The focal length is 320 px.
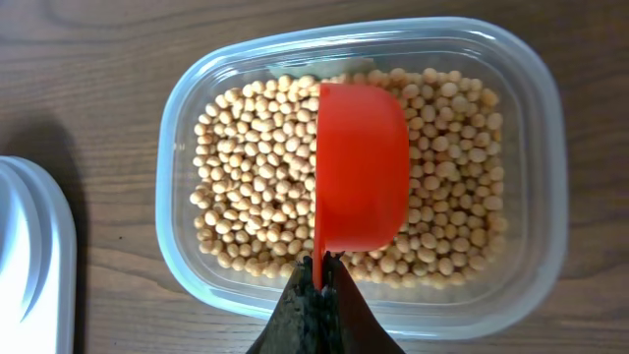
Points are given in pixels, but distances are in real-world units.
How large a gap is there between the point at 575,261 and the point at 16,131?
1.399 ft

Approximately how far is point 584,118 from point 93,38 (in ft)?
1.145

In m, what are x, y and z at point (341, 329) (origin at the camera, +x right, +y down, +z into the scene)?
(0.006, 0.030, 0.062)

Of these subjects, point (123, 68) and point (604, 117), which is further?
point (123, 68)

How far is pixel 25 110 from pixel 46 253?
14.3cm

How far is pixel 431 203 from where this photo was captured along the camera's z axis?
140mm

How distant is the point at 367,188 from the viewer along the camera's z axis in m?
0.092

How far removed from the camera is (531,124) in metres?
0.114

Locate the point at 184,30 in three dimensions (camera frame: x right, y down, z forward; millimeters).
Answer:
(-95, -109, 238)

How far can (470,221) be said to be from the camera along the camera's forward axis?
0.434 ft

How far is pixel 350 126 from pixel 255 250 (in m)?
0.087

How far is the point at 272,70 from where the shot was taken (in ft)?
0.478

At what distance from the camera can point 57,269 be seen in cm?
23.0

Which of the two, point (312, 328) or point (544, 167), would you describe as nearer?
point (312, 328)

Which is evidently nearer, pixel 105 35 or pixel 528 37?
pixel 528 37

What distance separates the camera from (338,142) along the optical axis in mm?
94

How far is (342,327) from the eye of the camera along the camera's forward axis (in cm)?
6.2

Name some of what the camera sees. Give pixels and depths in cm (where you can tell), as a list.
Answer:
- red scoop [363, 168]: 9.2 cm
- beans [255, 177]: 15.9 cm
- clear plastic tub [532, 197]
